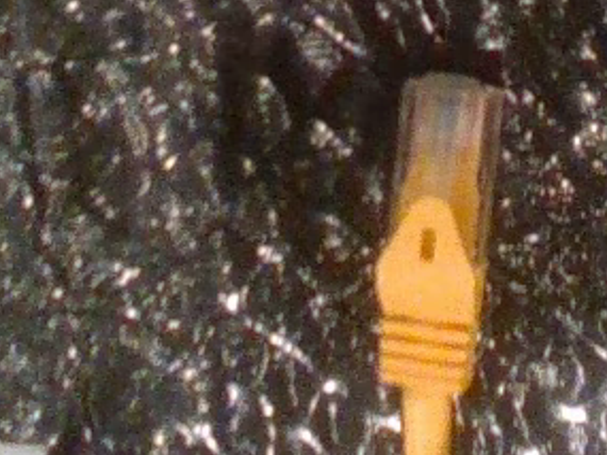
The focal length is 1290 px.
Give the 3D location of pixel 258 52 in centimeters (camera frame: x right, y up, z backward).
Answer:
(-0.5, 2.0, -15.0)

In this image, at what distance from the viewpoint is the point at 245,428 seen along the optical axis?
170 millimetres

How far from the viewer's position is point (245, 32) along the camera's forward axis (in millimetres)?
149

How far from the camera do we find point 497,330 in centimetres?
16.1

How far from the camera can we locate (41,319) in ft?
0.545

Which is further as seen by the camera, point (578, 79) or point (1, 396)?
point (1, 396)

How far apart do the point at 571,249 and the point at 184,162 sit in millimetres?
48

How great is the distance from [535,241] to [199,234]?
0.134 feet

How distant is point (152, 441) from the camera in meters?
0.172

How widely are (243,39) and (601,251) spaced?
50 mm

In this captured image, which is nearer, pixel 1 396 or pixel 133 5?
pixel 133 5

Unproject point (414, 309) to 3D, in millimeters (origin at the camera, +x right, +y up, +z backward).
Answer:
(13, -10, -150)

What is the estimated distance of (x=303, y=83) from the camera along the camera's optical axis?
15.1 cm

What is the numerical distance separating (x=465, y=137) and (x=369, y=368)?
3.4cm

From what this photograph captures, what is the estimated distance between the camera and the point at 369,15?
147mm

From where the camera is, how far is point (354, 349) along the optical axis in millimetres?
164

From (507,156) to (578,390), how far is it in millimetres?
33

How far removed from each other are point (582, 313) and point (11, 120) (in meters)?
0.072

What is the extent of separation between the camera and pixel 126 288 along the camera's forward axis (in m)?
0.163

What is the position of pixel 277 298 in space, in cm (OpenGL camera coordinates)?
(-0.3, -0.9, -16.2)
